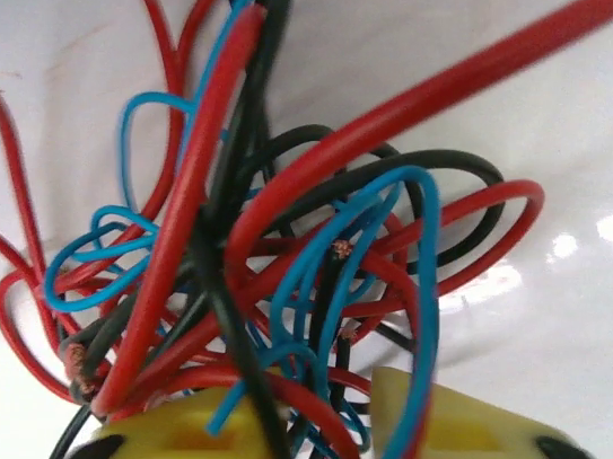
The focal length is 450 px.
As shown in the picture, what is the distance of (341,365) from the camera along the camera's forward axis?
119mm

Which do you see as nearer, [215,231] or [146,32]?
[215,231]

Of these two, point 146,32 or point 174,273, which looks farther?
point 146,32

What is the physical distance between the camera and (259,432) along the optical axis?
0.07 meters

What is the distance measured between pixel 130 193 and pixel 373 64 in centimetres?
7.2

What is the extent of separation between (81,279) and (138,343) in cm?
7.1

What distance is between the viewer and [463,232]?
0.11 meters

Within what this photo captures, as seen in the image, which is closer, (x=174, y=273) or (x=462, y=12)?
(x=174, y=273)

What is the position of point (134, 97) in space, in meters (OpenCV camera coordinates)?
(-0.042, -0.032, 0.110)

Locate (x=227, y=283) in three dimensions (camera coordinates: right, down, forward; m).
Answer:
(-0.011, 0.008, 0.064)

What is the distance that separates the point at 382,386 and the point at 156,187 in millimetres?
76

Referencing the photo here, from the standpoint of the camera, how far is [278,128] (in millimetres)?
108

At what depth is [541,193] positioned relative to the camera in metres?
0.10

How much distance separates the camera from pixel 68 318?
0.440 feet

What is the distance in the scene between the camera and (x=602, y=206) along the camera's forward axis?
9.9 centimetres

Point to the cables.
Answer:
[292,265]

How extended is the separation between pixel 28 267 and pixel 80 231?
0.072ft

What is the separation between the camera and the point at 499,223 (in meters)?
0.11
